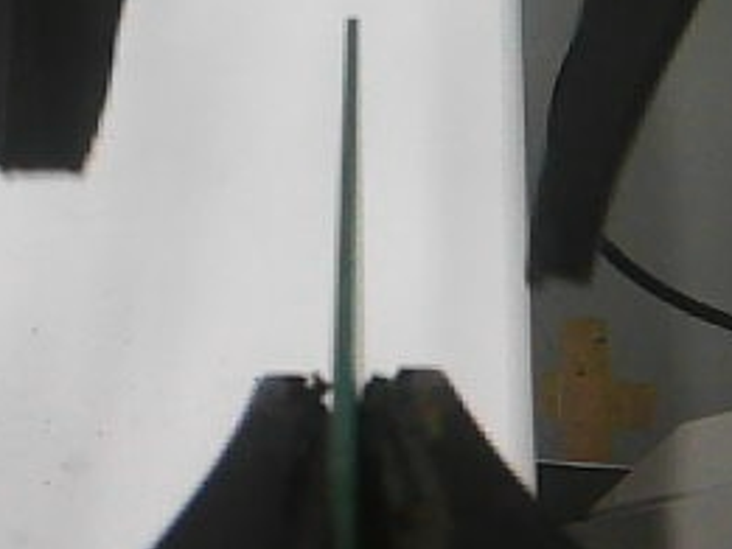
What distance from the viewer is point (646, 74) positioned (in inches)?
5.22

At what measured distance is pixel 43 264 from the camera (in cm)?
34.6

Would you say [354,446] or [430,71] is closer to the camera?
[354,446]

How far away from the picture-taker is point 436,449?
10.2 cm

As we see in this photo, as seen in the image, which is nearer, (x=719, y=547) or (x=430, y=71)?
(x=430, y=71)

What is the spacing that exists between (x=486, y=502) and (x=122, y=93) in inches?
11.54

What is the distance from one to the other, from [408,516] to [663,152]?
1.301m

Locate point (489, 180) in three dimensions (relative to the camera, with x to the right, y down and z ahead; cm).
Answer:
(3.4, -2.6, 37.7)

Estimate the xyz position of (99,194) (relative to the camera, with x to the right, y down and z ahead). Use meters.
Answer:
(-0.069, -0.021, 0.356)

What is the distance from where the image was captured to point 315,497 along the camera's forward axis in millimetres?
99

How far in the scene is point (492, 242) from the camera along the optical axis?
0.368m

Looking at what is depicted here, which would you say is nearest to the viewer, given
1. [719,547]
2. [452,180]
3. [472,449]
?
[472,449]

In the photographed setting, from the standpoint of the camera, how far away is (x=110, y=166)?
0.360m

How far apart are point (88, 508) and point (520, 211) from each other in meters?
0.138

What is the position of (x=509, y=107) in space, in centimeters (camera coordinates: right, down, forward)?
(4.1, -4.7, 38.9)

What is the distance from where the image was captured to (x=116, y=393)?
1.097 ft

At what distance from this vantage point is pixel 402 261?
14.24 inches

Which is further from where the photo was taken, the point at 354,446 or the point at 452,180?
the point at 452,180

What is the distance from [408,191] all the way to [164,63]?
0.077 m

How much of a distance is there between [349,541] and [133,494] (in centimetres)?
22.8

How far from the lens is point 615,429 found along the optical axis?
122.4 centimetres

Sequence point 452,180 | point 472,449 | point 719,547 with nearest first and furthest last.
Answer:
1. point 472,449
2. point 452,180
3. point 719,547

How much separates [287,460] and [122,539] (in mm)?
226
